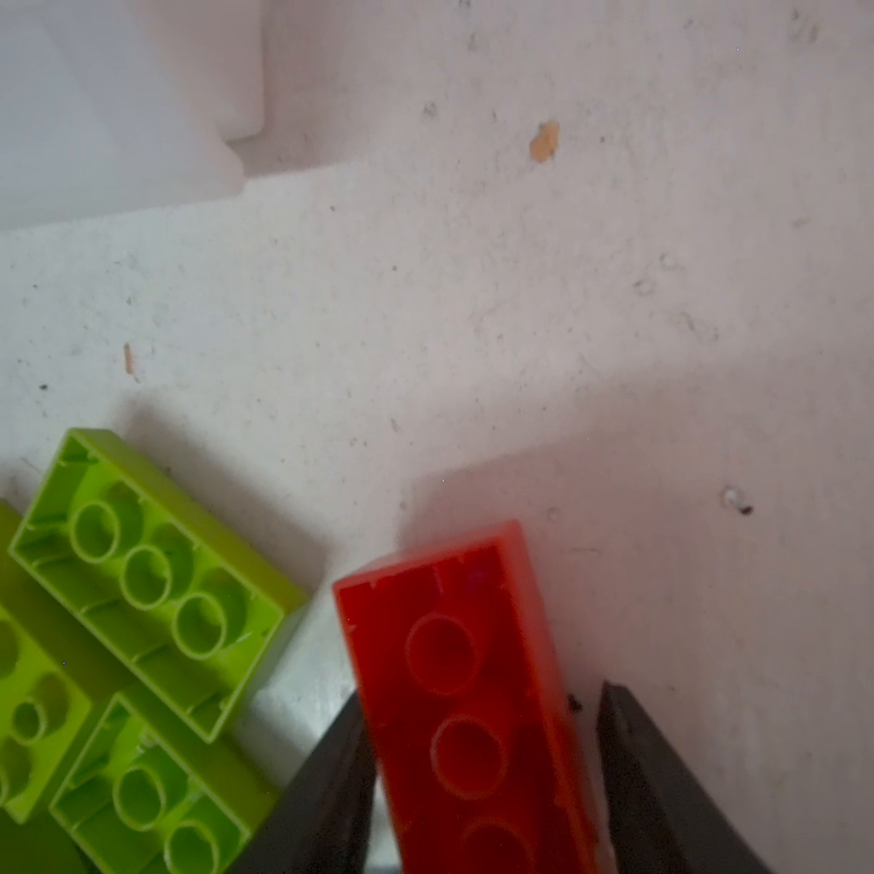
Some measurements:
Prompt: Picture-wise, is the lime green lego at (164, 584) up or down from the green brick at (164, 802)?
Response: Up.

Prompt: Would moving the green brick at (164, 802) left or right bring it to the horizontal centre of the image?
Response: Right.

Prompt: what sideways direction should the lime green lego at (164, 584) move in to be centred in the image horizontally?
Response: Right.

